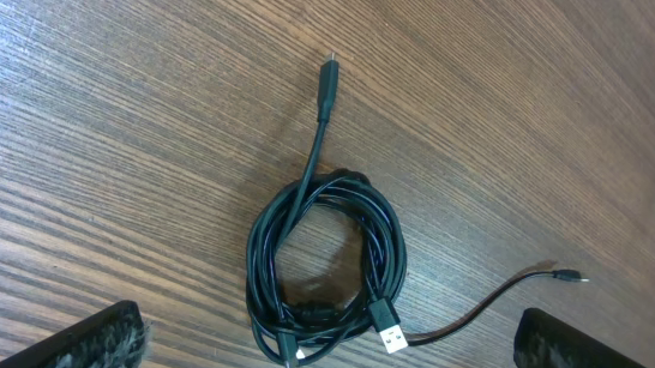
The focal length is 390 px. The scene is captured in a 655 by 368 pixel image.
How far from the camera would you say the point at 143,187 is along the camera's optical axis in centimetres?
18.7

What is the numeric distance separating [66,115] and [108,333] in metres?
0.13

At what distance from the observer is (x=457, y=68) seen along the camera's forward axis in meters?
0.26

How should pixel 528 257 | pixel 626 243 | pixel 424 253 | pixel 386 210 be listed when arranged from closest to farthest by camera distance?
1. pixel 386 210
2. pixel 424 253
3. pixel 528 257
4. pixel 626 243

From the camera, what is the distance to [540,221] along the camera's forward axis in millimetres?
305

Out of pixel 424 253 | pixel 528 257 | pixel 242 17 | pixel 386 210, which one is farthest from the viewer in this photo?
pixel 528 257

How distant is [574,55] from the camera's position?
0.31m

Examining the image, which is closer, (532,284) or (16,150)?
(16,150)

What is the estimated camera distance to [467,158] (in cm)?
26.9

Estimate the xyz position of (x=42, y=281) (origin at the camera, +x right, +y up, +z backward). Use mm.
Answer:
(-126, -43, -172)

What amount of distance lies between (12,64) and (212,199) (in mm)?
100

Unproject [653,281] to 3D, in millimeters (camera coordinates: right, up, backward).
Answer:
(327, -97, -380)

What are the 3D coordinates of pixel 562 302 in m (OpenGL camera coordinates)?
(0.198, -0.100, -0.322)

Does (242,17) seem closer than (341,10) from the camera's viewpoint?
Yes

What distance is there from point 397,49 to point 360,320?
16.4cm

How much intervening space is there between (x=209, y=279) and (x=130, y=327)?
0.375 ft

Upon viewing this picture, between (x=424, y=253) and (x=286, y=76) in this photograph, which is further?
(x=424, y=253)

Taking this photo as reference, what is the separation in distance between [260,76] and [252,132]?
0.03m

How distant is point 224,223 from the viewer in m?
0.20

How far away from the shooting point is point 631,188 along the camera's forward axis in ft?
1.17

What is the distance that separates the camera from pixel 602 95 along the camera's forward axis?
33.0cm

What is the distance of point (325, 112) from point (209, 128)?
6.1cm

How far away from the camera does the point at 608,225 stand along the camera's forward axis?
34.3 cm
